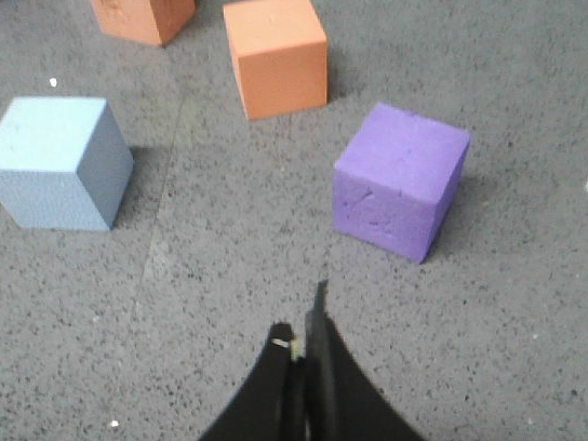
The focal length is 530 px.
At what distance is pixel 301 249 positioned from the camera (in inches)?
12.80

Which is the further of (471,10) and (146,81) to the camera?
(471,10)

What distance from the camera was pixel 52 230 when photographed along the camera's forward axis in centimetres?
34.4

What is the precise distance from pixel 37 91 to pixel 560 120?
0.396 metres

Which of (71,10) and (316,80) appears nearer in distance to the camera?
(316,80)

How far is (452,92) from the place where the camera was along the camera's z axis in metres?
0.403

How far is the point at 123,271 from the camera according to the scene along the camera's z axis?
12.69 inches

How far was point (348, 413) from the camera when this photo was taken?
0.257 feet

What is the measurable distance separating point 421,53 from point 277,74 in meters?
0.138

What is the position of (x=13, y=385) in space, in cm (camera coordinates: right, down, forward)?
(-14.8, 8.7, 28.3)

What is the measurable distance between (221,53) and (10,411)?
0.303 metres

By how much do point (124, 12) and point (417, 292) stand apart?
12.73 inches

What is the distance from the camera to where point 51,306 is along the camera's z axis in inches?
12.22

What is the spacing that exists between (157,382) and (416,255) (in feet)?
0.521

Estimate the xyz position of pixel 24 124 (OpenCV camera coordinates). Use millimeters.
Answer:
(-160, -57, 318)

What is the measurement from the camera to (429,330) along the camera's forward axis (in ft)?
0.951

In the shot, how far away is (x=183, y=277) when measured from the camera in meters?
0.318

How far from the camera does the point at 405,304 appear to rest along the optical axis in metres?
0.300

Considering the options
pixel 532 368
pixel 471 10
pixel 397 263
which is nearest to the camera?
pixel 532 368

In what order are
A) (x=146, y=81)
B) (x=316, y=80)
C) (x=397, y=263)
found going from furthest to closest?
(x=146, y=81) → (x=316, y=80) → (x=397, y=263)

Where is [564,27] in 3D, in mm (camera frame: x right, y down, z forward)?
(224, -160, 444)

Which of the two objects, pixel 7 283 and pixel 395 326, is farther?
pixel 7 283

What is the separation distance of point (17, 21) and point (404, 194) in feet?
1.339
